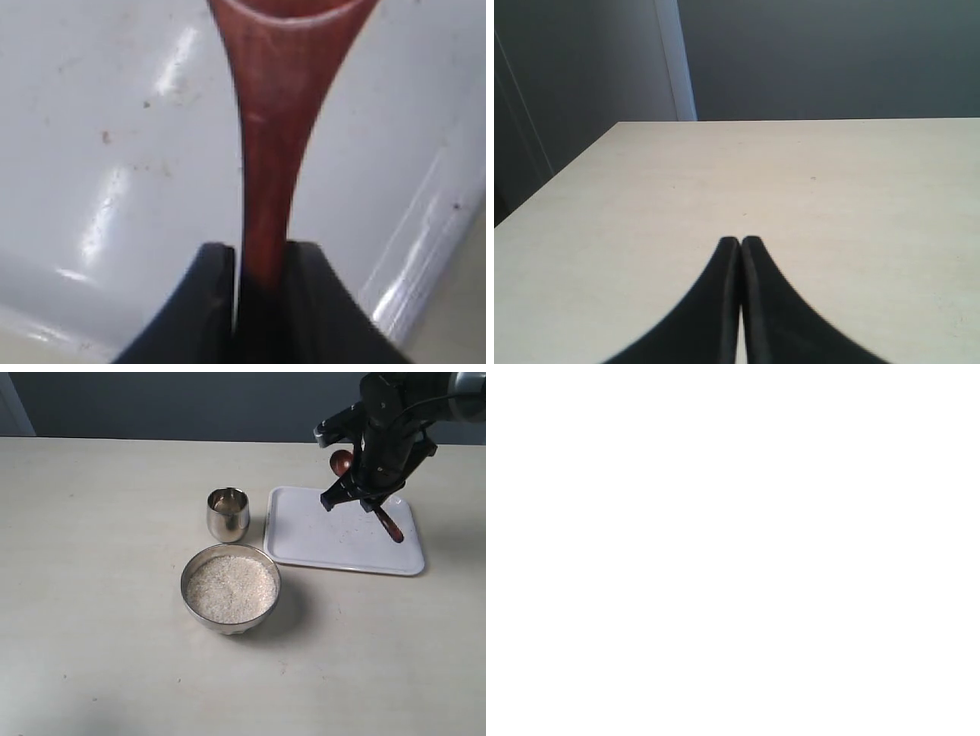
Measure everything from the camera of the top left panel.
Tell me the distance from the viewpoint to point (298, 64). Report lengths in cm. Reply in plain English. Along the camera's viewing axis, point (298, 64) is 9.1 centimetres out.
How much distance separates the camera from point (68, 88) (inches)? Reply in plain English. Measured from the camera, point (68, 88) is 7.5 inches away.
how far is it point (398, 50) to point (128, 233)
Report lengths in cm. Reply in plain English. The actual distance between point (398, 50) and point (128, 233) is close to 11.1 centimetres.
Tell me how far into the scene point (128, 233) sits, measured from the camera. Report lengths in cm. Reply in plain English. The distance between the lens and point (128, 233) is 20.4 centimetres.
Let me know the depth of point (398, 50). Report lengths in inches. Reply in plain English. Point (398, 50) is at a depth of 8.6 inches.
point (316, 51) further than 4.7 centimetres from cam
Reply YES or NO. YES.
